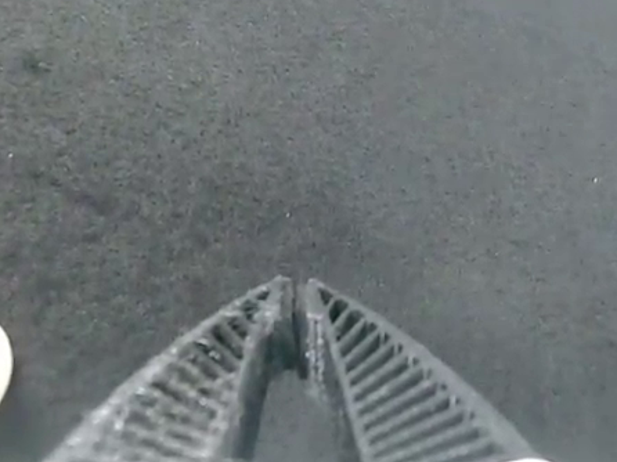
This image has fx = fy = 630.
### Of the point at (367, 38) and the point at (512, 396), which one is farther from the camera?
the point at (367, 38)

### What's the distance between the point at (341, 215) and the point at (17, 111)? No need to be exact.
0.10 m

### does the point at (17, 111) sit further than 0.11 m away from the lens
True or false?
true

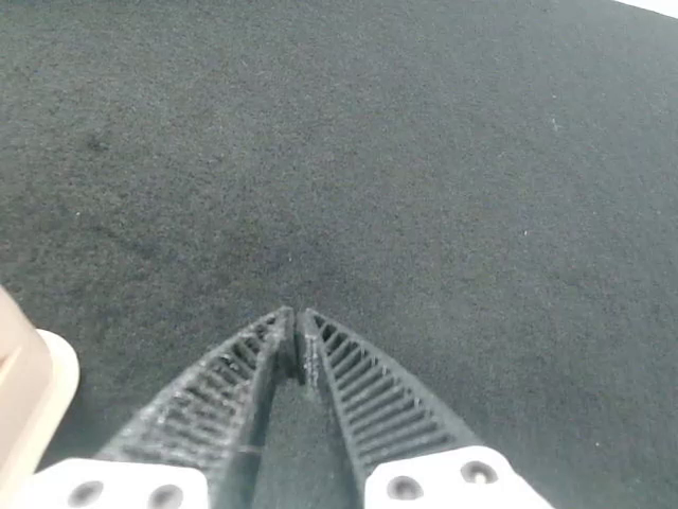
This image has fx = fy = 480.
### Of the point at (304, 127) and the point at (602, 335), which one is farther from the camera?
the point at (304, 127)

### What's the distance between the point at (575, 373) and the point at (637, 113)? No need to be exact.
0.16 m

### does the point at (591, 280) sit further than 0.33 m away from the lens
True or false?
false

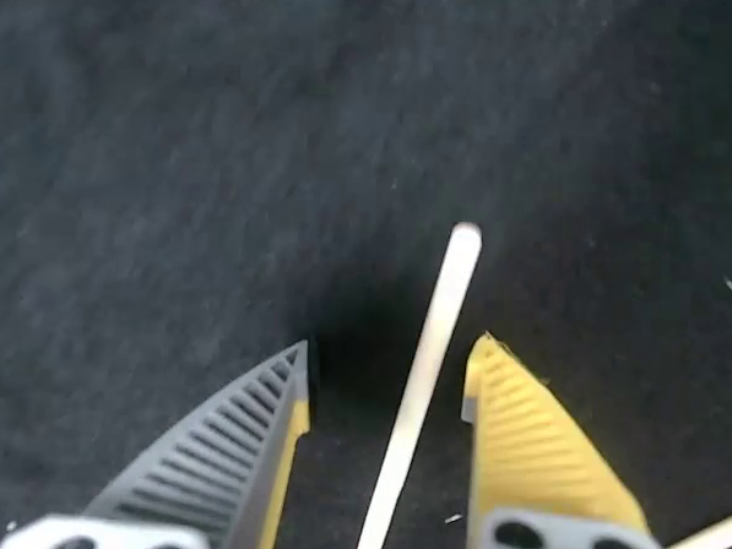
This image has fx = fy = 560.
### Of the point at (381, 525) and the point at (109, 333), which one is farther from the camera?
the point at (381, 525)

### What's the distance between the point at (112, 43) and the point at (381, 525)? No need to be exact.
0.12 m

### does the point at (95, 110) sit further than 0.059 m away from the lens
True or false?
true

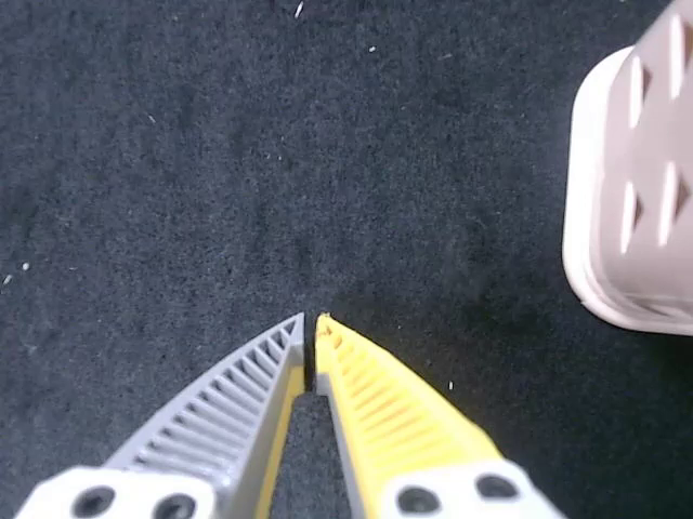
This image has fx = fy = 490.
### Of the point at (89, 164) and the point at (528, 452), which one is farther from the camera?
the point at (89, 164)

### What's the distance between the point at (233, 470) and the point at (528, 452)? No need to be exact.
0.08 m

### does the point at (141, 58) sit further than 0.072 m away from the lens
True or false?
true

